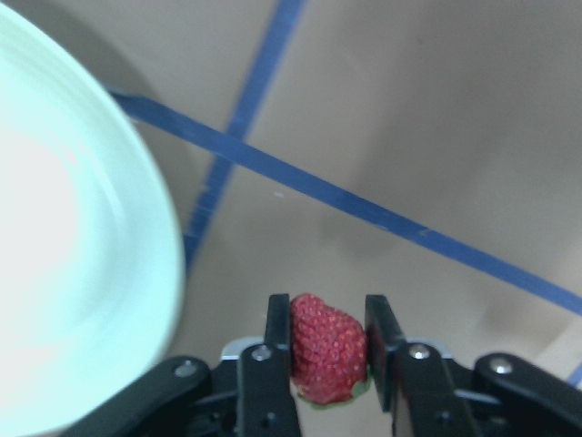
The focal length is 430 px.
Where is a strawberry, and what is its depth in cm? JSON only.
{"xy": [328, 339], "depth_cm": 12.7}
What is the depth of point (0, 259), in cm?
18.6
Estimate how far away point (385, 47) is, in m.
0.175
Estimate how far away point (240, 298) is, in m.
0.213
